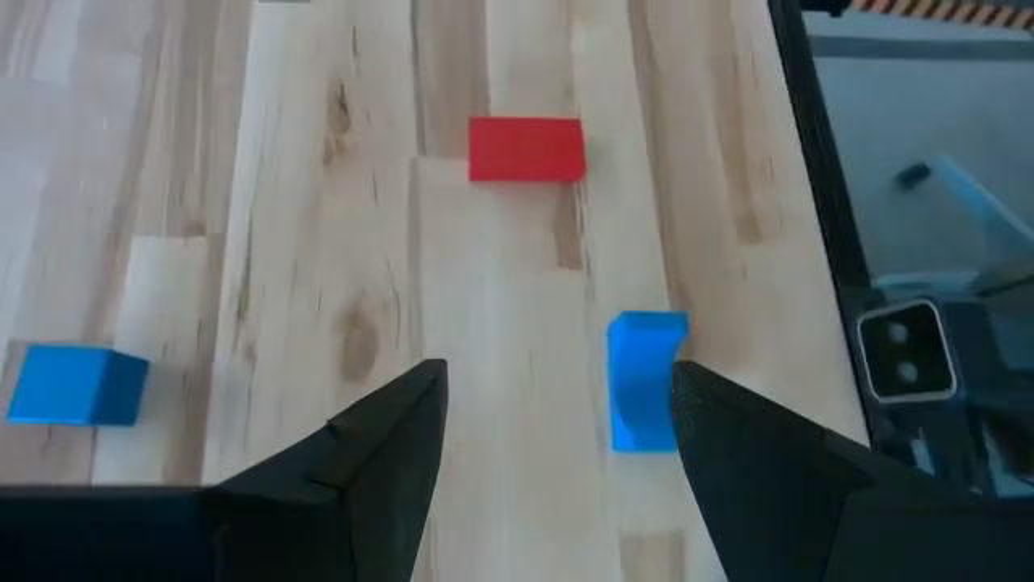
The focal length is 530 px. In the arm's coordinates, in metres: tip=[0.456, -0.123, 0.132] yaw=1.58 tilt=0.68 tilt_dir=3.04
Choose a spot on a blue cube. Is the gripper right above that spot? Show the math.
Blue cube: pixel (73, 385)
Spot straight below the gripper: (516, 435)
Offset right in the image ≈ -0.176 m
Offset up in the image ≈ 0.016 m
Image right, in the arm's axes = (cos(yaw), sin(yaw)) = (cos(1.58), sin(1.58)) = (-0.009, 1.000)
Image up, in the arm's axes = (-sin(yaw), cos(yaw)) = (-1.000, -0.009)
Move = offset right × image right + offset up × image up = -0.176 × (-0.009, 1.000) + 0.016 × (-1.000, -0.009) = (-0.014, -0.176) m
Target = tip + move = (0.456, -0.123) + (-0.014, -0.176) = (0.442, -0.299) m
Length of the move = √((-0.014)² + (-0.176)²) = 0.177 m
Lined up (within 0.02 m)? 0.177 ≥ 0.02, so no
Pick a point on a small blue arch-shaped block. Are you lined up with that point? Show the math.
Small blue arch-shaped block: pixel (645, 380)
Spot straight below the gripper: (516, 435)
Offset right in the image ≈ 0.057 m
Offset up in the image ≈ 0.023 m
Image right, in the arm's axes = (cos(yaw), sin(yaw)) = (cos(1.58), sin(1.58)) = (-0.009, 1.000)
Image up, in the arm's axes = (-sin(yaw), cos(yaw)) = (-1.000, -0.009)
Move = offset right × image right + offset up × image up = 0.057 × (-0.009, 1.000) + 0.023 × (-1.000, -0.009) = (-0.024, 0.057) m
Target = tip + move = (0.456, -0.123) + (-0.024, 0.057) = (0.432, -0.066) m
Length of the move = √((-0.024)² + 0.057²) = 0.062 m
Lined up (within 0.02 m)? 0.062 ≥ 0.02, so no
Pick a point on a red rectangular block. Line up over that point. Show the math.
Red rectangular block: pixel (525, 146)
Spot straight below the gripper: (516, 435)
Offset right in the image ≈ 0.002 m
Offset up in the image ≈ 0.144 m
Image right, in the arm's axes = (cos(yaw), sin(yaw)) = (cos(1.58), sin(1.58)) = (-0.009, 1.000)
Image up, in the arm's axes = (-sin(yaw), cos(yaw)) = (-1.000, -0.009)
Move = offset right × image right + offset up × image up = 0.002 × (-0.009, 1.000) + 0.144 × (-1.000, -0.009) = (-0.144, 0.001) m
Target = tip + move = (0.456, -0.123) + (-0.144, 0.001) = (0.312, -0.122) m
Length of the move = √((-0.144)² + 0.001²) = 0.144 m
Already lined up (within 0.02 m)? 0.144 ≥ 0.02, so no
